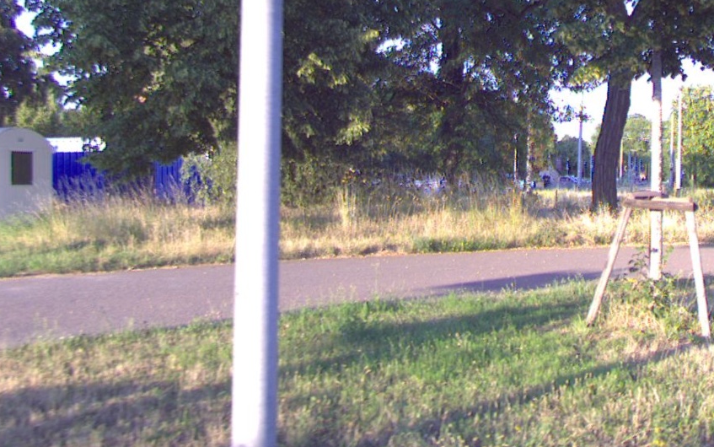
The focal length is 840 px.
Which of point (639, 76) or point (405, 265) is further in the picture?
point (405, 265)

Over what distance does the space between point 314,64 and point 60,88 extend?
4.81 m

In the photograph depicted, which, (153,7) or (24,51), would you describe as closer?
(153,7)

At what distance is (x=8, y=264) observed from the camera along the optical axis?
11.2 meters

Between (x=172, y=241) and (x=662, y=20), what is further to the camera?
(x=172, y=241)

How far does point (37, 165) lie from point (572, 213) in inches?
540

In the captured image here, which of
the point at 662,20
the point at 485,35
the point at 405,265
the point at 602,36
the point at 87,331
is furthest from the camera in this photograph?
the point at 485,35

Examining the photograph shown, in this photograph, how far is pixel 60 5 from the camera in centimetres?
1366

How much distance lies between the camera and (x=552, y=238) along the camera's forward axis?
50.5 ft

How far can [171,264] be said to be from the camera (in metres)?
11.9

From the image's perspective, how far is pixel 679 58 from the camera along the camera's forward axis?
749cm

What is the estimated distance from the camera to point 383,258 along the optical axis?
12923 mm

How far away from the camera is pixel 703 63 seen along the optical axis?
24.6 feet

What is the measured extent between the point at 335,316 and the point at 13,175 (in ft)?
53.4

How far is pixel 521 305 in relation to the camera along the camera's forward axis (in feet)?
27.1

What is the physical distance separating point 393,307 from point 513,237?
706 centimetres

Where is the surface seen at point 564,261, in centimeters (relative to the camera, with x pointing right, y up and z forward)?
(329, -57, 1298)

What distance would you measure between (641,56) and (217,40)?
8.52 m

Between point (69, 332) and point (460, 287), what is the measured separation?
463cm

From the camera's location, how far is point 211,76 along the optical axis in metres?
12.8

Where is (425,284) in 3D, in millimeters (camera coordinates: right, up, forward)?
(874, -740, 10536)

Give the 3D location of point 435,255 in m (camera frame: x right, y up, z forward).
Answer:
(1.28, -0.48, 13.48)

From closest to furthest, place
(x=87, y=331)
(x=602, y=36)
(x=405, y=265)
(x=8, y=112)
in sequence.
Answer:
(x=602, y=36) < (x=87, y=331) < (x=405, y=265) < (x=8, y=112)
